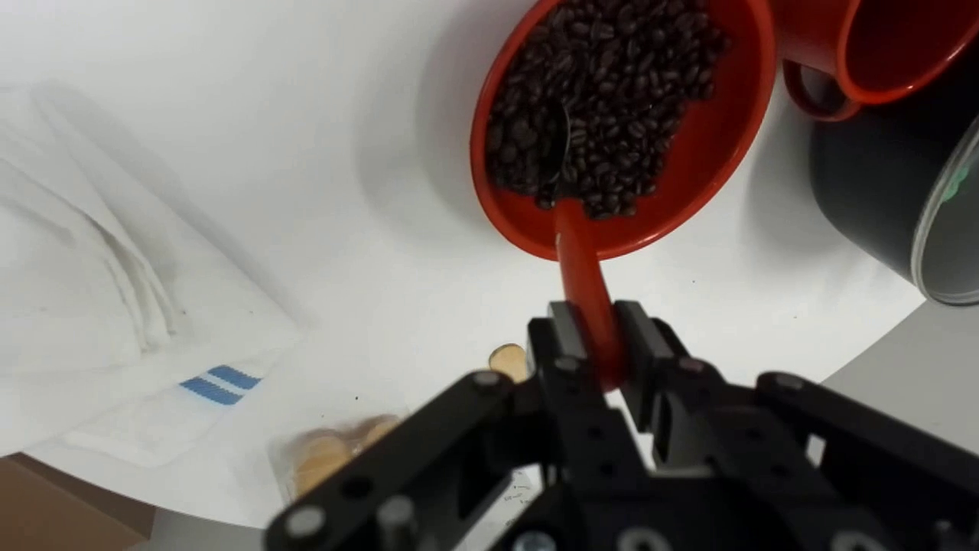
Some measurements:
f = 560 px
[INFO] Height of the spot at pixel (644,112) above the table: 2.9cm.
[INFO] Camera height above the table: 27.9cm.
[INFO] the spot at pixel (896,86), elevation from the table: 7.5cm.
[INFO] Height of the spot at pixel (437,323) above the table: 0.0cm.
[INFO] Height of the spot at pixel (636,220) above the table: 4.5cm.
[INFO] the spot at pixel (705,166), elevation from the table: 4.8cm.
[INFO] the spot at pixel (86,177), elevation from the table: 1.5cm.
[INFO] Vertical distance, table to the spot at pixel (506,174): 3.5cm.
